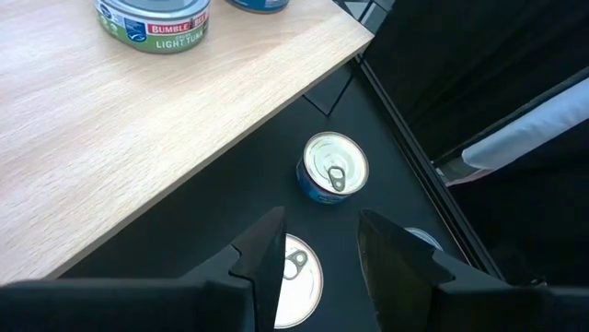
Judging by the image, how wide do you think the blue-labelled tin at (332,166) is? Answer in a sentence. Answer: Width-wise, the blue-labelled tin at (332,166) comes in at 9 centimetres.
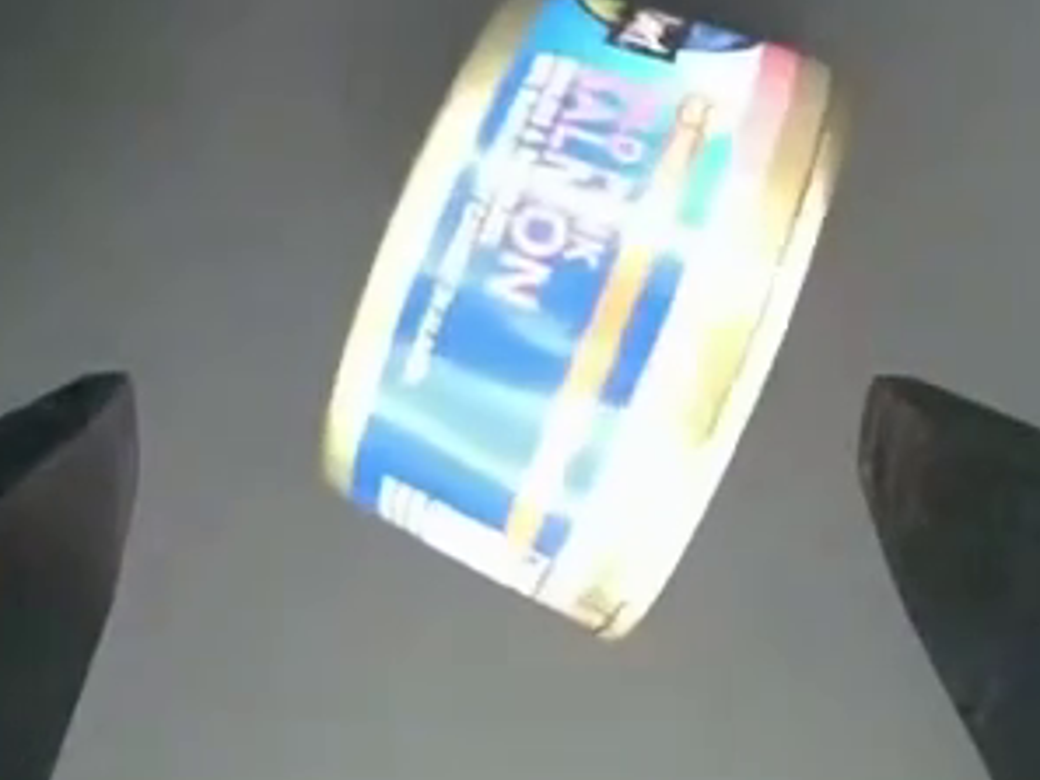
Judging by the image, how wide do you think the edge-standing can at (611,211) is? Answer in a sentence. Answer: Width-wise, the edge-standing can at (611,211) comes in at 5 centimetres.
